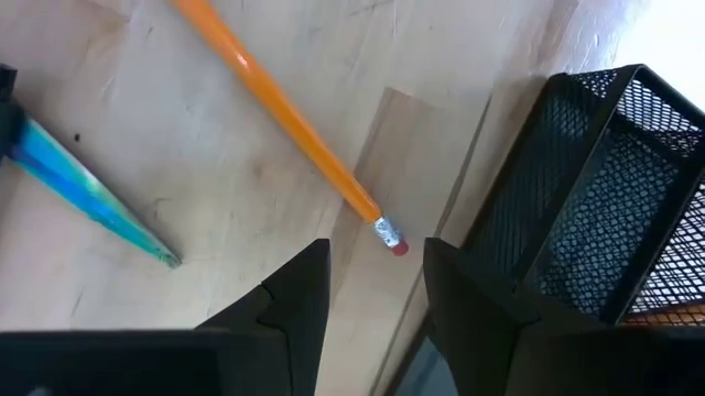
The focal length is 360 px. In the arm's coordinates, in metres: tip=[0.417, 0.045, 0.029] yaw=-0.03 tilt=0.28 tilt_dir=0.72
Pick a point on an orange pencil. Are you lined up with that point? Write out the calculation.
Orange pencil: pixel (275, 110)
Going straight down, the gripper lands at: (356, 228)
Gap right in the image ~ -0.031 m
Gap up in the image ~ 0.045 m
Image right, in the arm's axes = (cos(yaw), sin(yaw)) = (cos(-0.03), sin(-0.03)) = (1.000, -0.030)
Image up, in the arm's axes = (-sin(yaw), cos(yaw)) = (0.030, 1.000)
Move = gap right * image right + gap up * image up = -0.031 * (1.000, -0.030) + 0.045 * (0.030, 1.000) = (-0.030, 0.046) m
New position = tip + move = (0.417, 0.045) + (-0.030, 0.046) = (0.387, 0.091) m
Length of the move = sqrt((-0.030)**2 + 0.046**2) = 0.055 m
Lined up (within 0.02 m)? 0.055 >= 0.02, so no
